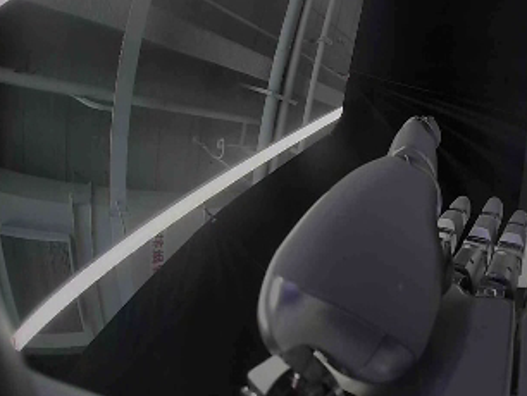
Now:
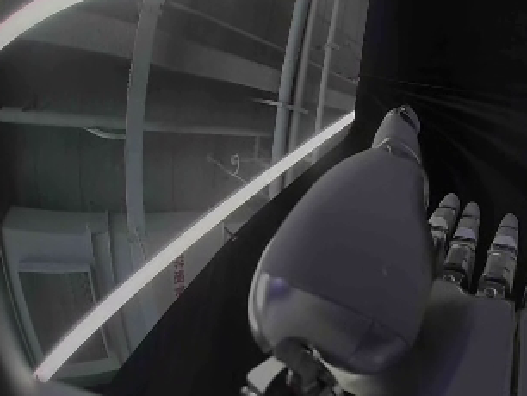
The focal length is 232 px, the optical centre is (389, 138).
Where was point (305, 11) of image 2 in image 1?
[301, 2]
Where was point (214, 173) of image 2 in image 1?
[199, 155]
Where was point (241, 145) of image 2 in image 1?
[228, 130]
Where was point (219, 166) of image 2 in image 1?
[204, 148]
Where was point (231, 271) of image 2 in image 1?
[209, 251]
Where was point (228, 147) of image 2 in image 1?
[214, 130]
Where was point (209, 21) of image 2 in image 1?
[204, 2]
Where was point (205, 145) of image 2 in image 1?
[192, 126]
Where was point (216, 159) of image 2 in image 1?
[201, 141]
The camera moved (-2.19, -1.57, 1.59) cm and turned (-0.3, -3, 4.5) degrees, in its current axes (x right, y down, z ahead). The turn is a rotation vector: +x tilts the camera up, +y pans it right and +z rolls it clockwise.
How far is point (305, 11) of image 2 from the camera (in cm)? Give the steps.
Match in image 1: (301, 2)
Lens distortion: too large to triangulate
Depth by eye ≈ 218.0 cm
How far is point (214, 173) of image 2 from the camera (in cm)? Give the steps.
Match in image 1: (199, 155)
Lens distortion: too large to triangulate
Depth by eye ≈ 218.8 cm
